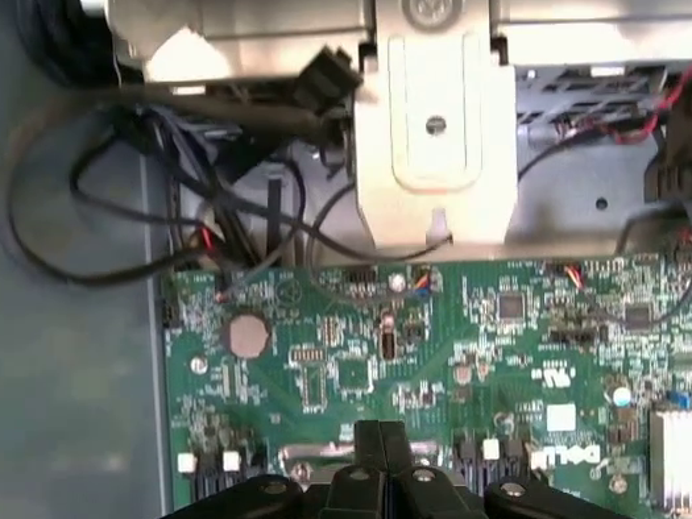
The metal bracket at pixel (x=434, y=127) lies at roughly 0.16 metres from the camera.
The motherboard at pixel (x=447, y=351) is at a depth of 0.24 metres.
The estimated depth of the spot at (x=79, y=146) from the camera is 0.18 metres.
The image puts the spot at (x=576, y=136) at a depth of 0.24 metres.
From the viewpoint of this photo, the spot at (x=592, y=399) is 0.24 metres away.
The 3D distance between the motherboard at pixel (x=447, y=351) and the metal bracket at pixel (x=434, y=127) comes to 0.12 metres.
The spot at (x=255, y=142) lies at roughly 0.21 metres from the camera.
